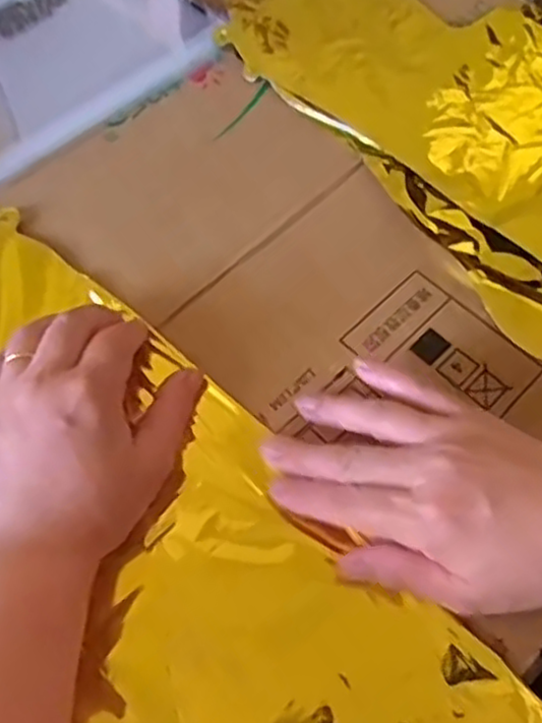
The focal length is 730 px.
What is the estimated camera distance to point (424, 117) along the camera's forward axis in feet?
1.50

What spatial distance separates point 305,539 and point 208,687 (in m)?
0.07

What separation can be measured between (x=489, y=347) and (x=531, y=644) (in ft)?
0.48

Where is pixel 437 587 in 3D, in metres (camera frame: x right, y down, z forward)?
(0.071, 0.096, 0.311)

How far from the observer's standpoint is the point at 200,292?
1.372 ft

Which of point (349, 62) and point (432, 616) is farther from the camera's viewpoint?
point (349, 62)

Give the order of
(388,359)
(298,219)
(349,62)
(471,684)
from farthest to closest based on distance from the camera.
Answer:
1. (349,62)
2. (298,219)
3. (388,359)
4. (471,684)

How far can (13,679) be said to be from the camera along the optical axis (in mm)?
269

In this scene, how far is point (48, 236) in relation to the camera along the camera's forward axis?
43.0 cm

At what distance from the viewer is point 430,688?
1.019 feet

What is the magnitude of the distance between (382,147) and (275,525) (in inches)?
9.64

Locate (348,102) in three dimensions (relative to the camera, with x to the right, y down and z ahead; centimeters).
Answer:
(5.0, -16.8, 46.9)

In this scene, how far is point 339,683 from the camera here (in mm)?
317

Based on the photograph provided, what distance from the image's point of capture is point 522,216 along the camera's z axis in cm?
41.8

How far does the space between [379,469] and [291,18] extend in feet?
1.11

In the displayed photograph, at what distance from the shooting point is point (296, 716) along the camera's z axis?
31.3cm

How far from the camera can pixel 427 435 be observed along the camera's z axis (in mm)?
325

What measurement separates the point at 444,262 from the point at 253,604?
0.21 meters

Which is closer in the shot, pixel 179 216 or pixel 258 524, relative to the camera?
pixel 258 524

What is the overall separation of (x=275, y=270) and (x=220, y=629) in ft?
0.64

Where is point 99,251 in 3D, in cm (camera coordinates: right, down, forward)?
(-9.9, -6.4, 42.8)

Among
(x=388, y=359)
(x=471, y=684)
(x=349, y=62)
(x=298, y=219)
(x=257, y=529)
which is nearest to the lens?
(x=471, y=684)

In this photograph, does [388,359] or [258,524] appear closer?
[258,524]
